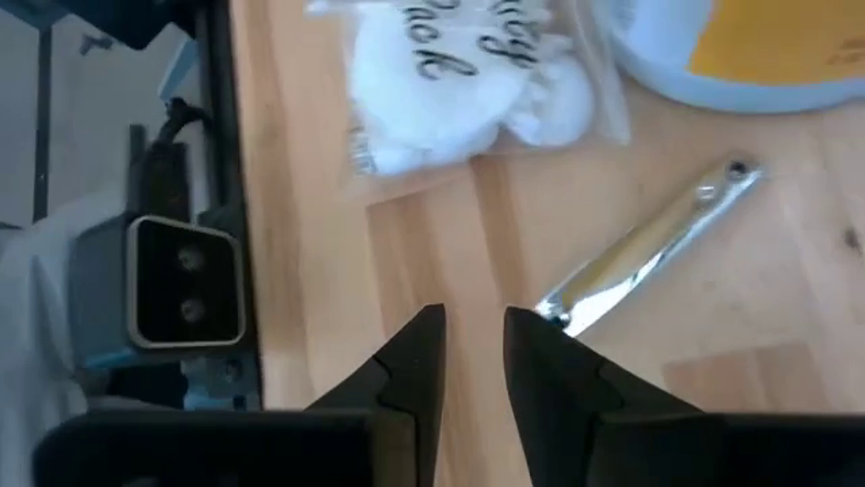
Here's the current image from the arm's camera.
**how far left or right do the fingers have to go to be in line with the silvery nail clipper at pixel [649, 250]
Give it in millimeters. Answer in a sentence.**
The arm's lateral step to align the jaws with the silvery nail clipper at pixel [649, 250] is 55 millimeters right.

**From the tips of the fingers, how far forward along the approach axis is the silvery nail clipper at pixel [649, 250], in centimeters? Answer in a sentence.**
Along the gripper's pointing direction, the silvery nail clipper at pixel [649, 250] lies ahead of the fingertips by 2.9 centimeters.

